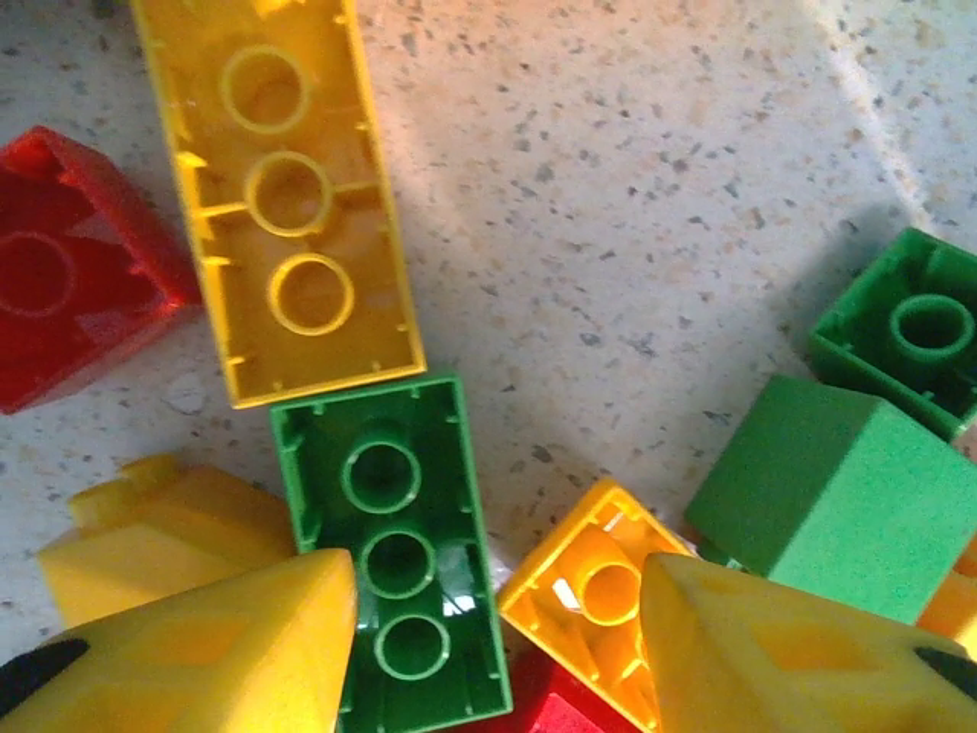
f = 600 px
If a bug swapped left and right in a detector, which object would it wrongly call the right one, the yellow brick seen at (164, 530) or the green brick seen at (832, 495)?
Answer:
The yellow brick.
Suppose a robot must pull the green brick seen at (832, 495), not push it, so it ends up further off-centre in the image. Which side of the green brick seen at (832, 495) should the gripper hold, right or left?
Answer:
Right.
